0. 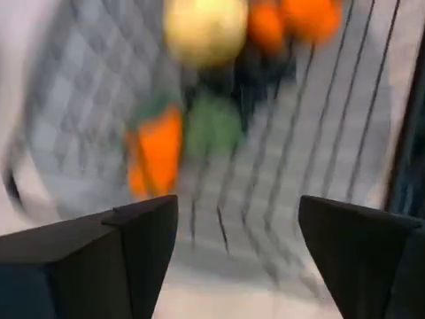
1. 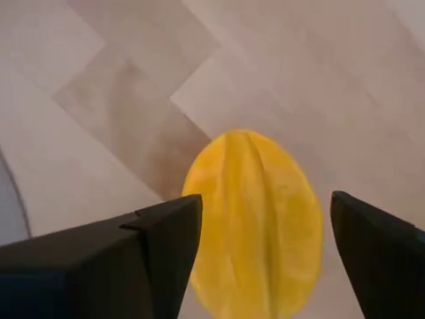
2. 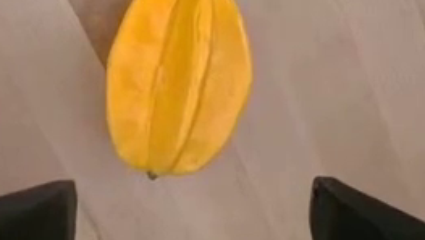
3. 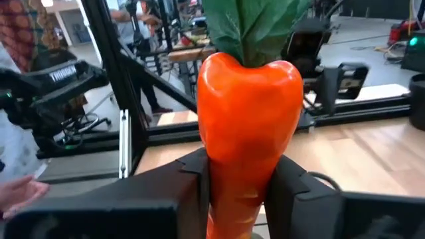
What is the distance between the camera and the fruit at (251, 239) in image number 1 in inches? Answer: ~4.9 inches.
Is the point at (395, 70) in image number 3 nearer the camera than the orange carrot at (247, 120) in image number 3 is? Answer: No.
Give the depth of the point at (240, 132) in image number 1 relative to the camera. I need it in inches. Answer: ~5.8 inches.
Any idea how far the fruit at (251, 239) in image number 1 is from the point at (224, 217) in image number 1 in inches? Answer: ~0.7 inches.
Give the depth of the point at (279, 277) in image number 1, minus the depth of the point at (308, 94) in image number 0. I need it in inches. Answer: -7.5 inches.
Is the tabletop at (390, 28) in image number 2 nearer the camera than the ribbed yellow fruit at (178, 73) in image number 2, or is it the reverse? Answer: The ribbed yellow fruit.
